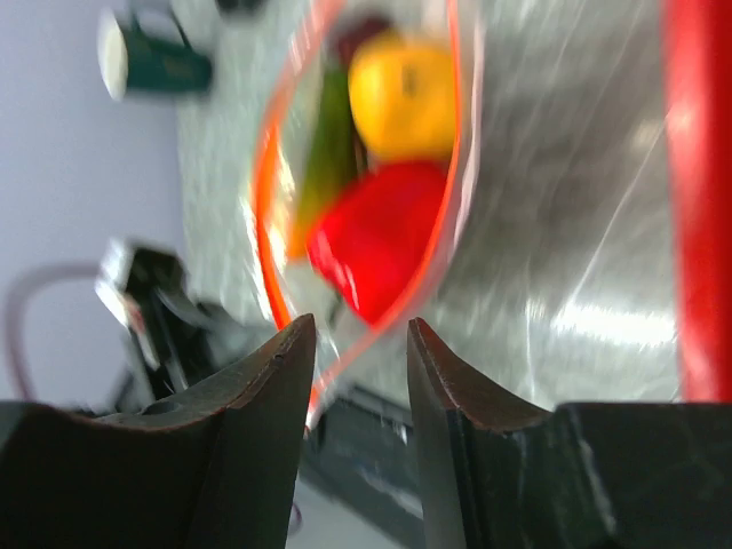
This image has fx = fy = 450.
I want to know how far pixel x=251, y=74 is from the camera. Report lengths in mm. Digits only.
520
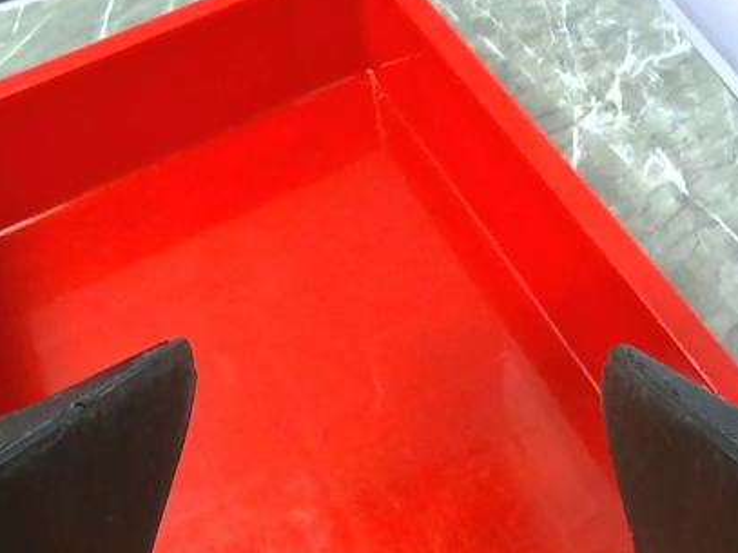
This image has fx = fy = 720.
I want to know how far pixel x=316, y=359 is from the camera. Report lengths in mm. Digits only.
336
